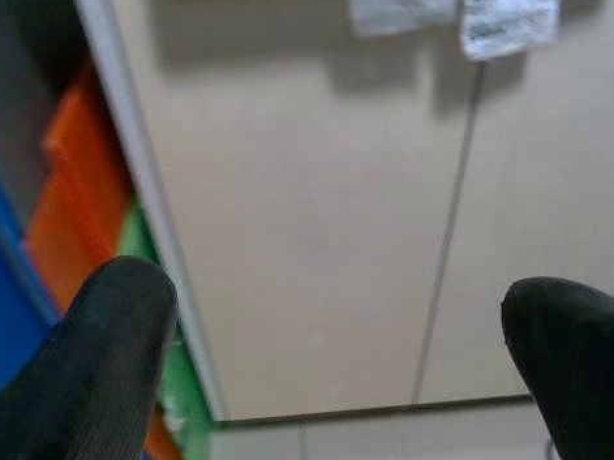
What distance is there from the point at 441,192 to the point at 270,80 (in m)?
0.194

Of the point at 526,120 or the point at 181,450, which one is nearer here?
the point at 526,120

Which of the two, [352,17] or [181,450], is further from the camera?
[181,450]

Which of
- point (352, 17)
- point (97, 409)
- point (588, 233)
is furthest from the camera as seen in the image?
point (588, 233)

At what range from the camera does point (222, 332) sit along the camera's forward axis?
1.995ft

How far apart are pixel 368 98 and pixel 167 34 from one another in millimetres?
156

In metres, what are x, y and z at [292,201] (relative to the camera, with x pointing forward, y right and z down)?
(0.485, -0.011, -0.024)

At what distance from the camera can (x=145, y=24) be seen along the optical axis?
14.44 inches

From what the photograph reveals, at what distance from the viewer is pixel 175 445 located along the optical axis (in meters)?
0.670

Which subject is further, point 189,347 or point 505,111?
point 189,347

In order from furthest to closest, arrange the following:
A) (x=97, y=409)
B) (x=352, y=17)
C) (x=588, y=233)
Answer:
(x=588, y=233) > (x=352, y=17) > (x=97, y=409)

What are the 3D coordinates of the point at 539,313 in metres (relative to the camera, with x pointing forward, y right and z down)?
(0.091, 0.040, 0.015)

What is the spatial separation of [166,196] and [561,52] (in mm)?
338

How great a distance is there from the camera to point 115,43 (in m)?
0.373

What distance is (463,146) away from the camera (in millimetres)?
464

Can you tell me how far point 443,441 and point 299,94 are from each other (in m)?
0.602

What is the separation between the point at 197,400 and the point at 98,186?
37.8cm

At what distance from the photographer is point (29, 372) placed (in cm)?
6.5

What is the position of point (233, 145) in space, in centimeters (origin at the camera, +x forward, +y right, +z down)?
(43.8, -5.8, -6.8)

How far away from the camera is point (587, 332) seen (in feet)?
0.254

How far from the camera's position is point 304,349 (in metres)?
0.651

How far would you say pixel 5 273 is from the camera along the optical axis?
0.408 m

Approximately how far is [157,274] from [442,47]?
35.9 cm
